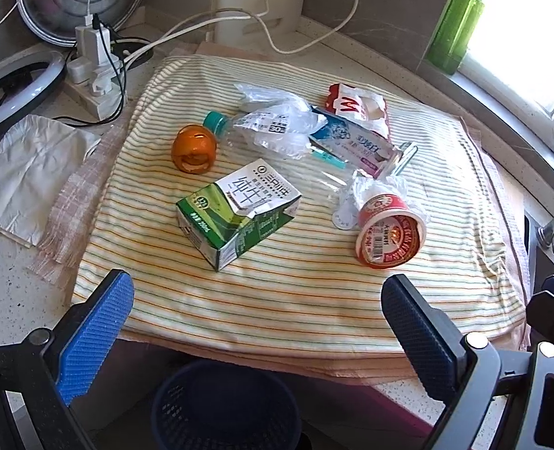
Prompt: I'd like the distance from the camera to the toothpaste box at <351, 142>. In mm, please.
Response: 371 mm

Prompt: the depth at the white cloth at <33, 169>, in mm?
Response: 290 mm

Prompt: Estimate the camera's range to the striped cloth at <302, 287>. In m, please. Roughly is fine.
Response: 0.29 m

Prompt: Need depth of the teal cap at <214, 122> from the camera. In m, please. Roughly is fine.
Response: 0.33 m

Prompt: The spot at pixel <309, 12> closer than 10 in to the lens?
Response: no

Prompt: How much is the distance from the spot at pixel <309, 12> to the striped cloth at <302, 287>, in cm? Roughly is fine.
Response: 67 cm

